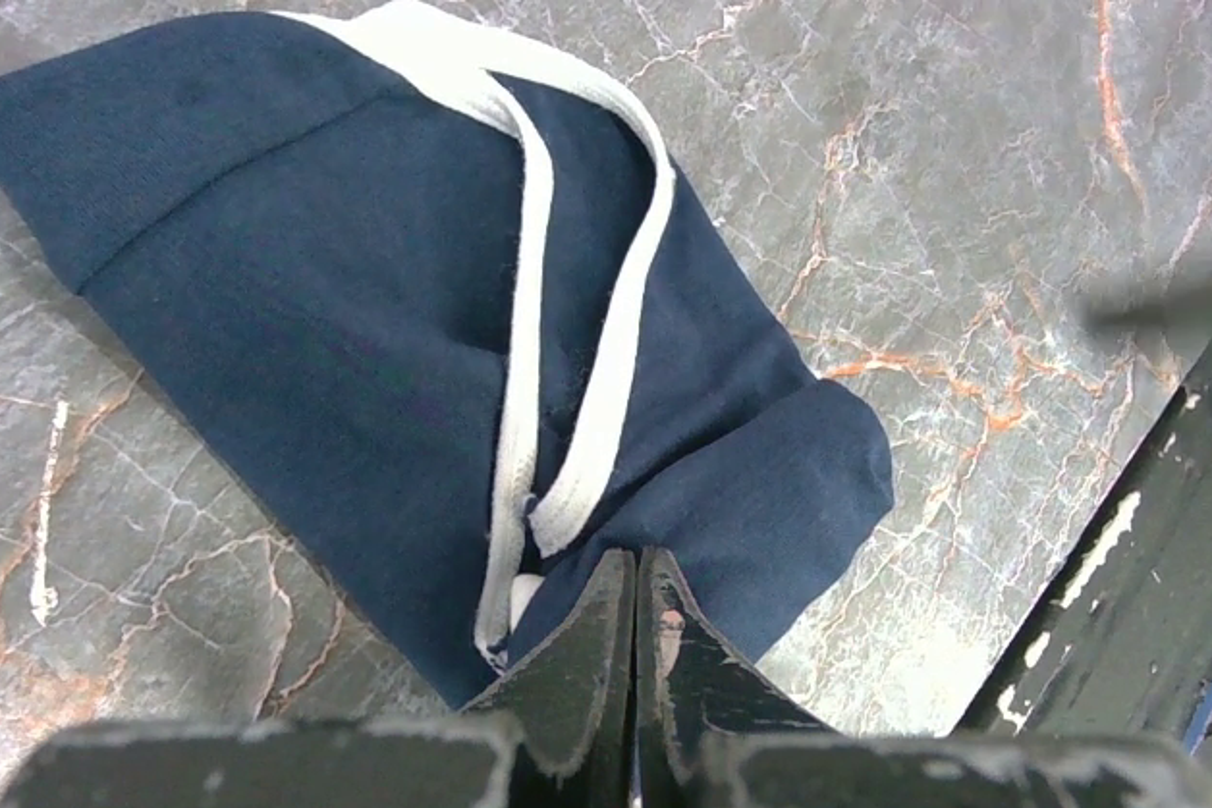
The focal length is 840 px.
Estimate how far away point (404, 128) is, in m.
0.151
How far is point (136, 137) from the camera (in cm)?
12.4
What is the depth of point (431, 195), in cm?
15.2
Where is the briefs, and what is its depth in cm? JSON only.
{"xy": [396, 328], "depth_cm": 14.2}
